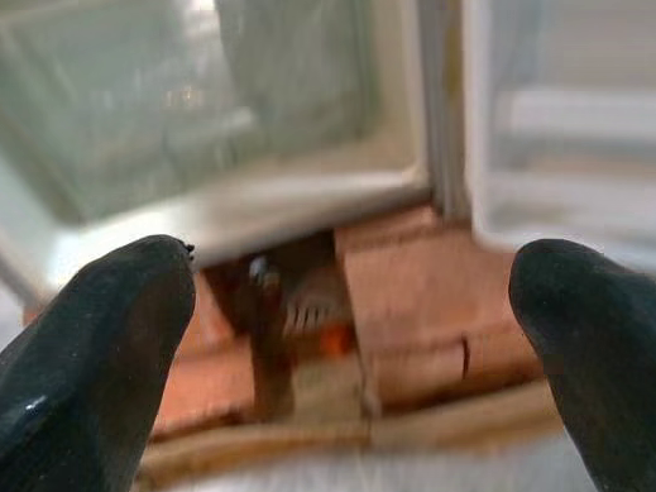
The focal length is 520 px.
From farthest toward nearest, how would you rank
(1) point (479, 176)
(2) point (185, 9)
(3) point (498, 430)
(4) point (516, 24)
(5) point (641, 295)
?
(3) point (498, 430), (2) point (185, 9), (1) point (479, 176), (4) point (516, 24), (5) point (641, 295)

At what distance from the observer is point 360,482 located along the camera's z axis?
565 millimetres

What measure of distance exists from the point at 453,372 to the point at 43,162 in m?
0.47

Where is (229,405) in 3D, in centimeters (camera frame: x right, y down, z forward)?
(-11.0, 17.8, 58.3)

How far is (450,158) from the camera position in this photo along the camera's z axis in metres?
0.46

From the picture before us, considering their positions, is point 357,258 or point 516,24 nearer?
point 516,24

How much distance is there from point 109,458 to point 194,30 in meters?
0.46

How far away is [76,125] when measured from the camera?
1.634 ft

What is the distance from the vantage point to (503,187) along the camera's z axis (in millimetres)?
347

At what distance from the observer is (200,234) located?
52.7 cm

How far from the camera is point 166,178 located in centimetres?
55.9

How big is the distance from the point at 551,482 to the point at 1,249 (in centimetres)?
57.9

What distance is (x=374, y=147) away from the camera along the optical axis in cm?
56.2

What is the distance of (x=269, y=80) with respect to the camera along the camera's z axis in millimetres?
515

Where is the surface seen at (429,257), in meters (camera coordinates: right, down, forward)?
(0.099, 0.011, 0.513)

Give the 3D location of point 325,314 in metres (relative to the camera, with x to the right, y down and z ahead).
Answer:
(-0.004, 0.094, 0.718)

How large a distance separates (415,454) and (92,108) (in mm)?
490

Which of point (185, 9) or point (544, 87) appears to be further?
point (185, 9)

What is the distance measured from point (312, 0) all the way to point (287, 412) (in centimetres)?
45.5

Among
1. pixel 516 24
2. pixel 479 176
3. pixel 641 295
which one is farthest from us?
pixel 479 176

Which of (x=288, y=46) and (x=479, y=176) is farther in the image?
(x=288, y=46)

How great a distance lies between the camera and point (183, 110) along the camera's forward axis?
514mm

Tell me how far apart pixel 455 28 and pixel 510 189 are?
12.5 centimetres
